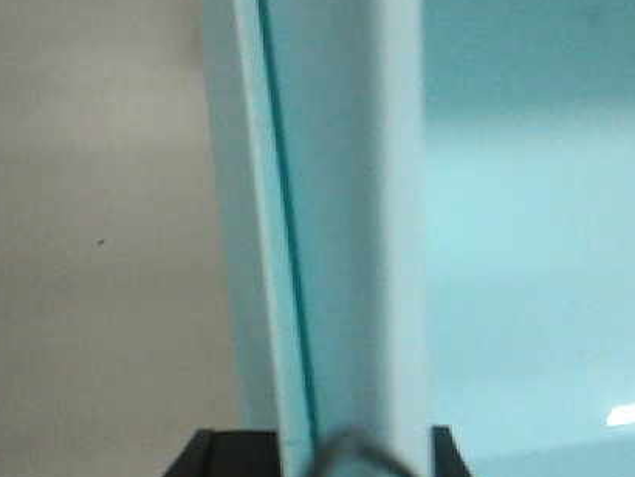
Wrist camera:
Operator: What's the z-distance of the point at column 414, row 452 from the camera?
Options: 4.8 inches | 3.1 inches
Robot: 3.1 inches
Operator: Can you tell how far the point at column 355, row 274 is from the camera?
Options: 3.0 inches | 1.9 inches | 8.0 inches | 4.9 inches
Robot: 3.0 inches
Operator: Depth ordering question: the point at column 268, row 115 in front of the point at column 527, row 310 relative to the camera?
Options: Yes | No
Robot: Yes
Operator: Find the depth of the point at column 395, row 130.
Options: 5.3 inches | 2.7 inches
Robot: 2.7 inches
